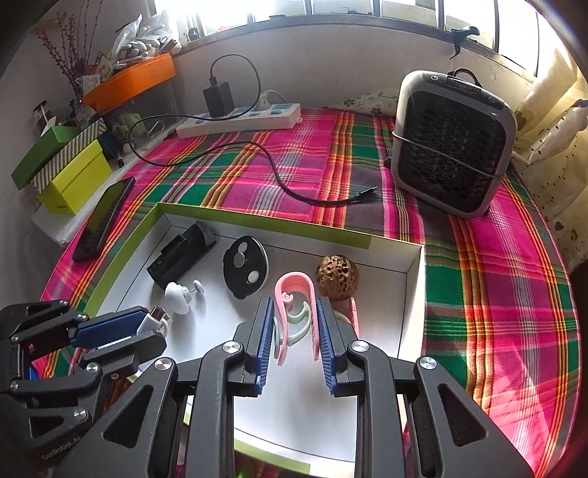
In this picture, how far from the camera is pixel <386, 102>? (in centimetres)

33.3 cm

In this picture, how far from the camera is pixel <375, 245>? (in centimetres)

14.8 cm

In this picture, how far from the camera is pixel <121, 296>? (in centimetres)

16.8 cm

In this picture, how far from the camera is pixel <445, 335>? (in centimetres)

12.7 cm

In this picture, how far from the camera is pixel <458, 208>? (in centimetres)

17.4 cm

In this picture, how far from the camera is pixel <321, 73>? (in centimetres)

37.5 cm

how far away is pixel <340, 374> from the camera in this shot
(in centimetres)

6.9 cm

